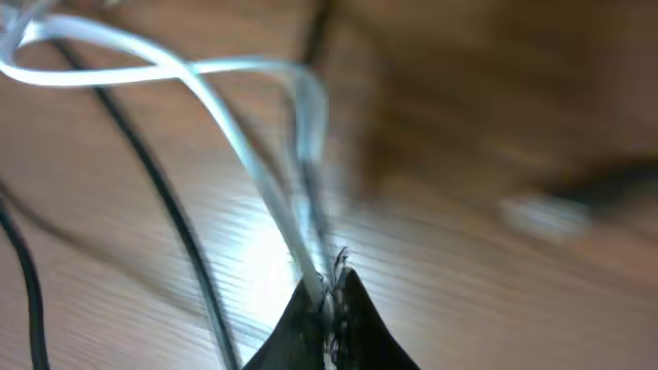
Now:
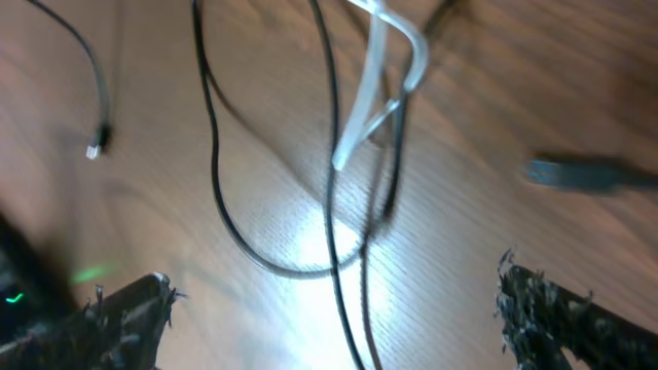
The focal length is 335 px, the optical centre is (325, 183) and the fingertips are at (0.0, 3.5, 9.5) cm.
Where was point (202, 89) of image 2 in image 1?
[5, 233]
